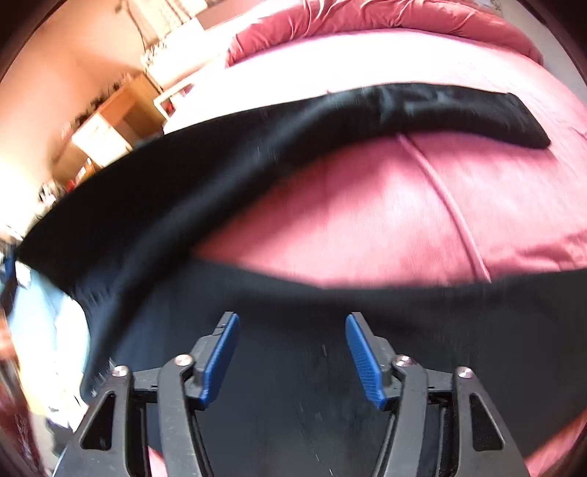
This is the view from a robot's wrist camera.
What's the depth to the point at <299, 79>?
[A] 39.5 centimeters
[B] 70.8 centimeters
A
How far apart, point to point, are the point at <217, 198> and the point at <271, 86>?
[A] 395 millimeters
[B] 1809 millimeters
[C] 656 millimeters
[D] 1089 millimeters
A
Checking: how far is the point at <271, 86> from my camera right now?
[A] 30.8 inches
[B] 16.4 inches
B
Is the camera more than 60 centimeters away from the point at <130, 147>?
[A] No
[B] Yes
B
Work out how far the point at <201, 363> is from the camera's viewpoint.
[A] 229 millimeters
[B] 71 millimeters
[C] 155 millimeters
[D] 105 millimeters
B
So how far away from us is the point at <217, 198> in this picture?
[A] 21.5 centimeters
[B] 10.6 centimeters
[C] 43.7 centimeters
A
